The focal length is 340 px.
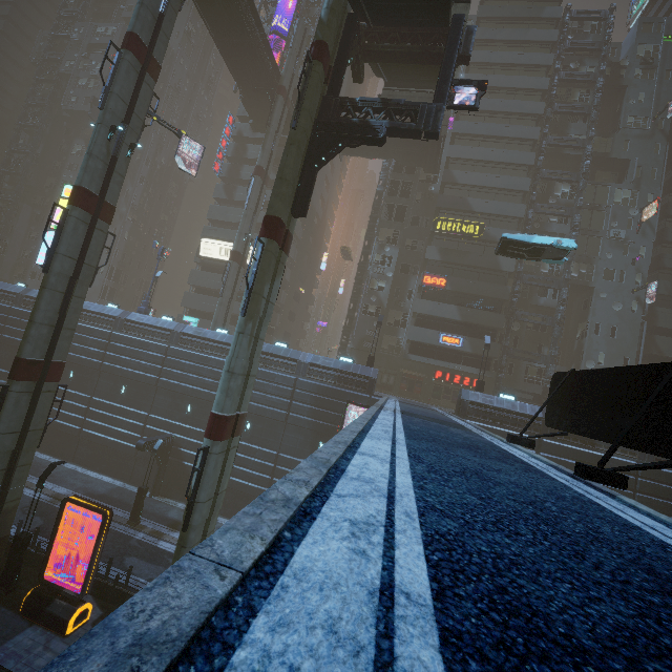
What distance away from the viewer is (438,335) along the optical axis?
114 feet

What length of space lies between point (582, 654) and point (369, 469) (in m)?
2.32

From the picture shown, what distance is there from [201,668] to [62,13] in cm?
8762

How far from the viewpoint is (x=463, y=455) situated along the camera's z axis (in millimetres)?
6320

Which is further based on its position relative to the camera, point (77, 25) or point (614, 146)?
point (77, 25)

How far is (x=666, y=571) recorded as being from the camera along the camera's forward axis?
9.00ft

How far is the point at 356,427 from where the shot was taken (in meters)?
6.36

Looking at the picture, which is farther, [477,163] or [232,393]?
[477,163]

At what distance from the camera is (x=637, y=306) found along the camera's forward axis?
34.6 metres

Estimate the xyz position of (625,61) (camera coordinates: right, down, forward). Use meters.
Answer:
(33.12, -31.44, 38.47)

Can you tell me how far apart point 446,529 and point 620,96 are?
57462mm

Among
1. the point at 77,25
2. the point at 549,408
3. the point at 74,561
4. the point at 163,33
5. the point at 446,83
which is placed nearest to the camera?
the point at 549,408

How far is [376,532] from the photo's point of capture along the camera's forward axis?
2.18 m

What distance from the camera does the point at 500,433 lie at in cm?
2367

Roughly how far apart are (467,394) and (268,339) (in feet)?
82.4

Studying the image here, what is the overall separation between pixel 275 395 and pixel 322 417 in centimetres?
424

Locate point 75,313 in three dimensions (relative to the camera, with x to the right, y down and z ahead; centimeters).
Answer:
(-1406, -122, 1811)

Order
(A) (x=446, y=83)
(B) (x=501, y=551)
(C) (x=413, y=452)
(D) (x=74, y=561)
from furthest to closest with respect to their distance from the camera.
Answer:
(D) (x=74, y=561)
(A) (x=446, y=83)
(C) (x=413, y=452)
(B) (x=501, y=551)

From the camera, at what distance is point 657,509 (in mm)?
21422

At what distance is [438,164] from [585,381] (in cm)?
3437

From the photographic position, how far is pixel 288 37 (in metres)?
42.5

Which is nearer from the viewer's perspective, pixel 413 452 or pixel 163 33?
pixel 413 452

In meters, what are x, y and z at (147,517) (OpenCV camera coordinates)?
(-13.41, 12.89, 23.91)
